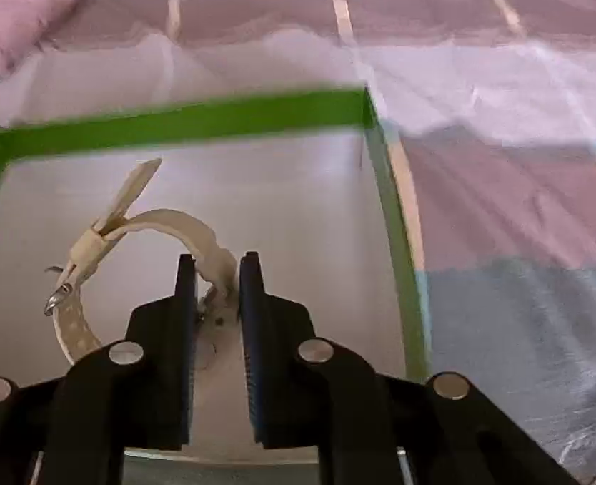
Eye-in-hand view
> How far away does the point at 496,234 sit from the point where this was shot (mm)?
262 mm
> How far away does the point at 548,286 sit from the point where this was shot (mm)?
236 mm
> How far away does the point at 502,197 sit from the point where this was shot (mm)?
273 mm
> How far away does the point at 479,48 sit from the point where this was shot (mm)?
381 mm
